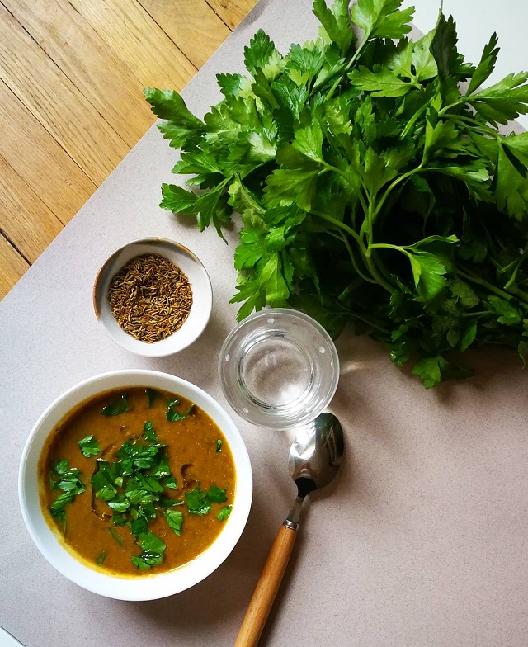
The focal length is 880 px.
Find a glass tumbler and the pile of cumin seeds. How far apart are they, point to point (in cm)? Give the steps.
Glass tumbler: pixel (279, 368), depth ≈ 59.6 cm
Pile of cumin seeds: pixel (150, 298), depth ≈ 58.4 cm
Offset across the image ≈ 9.7 cm
Depth offset = 59.6 − 58.4 = 1.2 cm
Total distance = √(offset across the image² + depth offset²) = √(9.7² + 1.2²) = 9.8 cm
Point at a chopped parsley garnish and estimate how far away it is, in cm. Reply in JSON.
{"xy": [137, 487], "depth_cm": 57.0}
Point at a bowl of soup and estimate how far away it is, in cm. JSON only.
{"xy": [134, 485], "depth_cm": 57.0}
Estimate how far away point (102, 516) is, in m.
0.57
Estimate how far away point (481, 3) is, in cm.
60.1
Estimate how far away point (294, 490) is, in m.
0.59
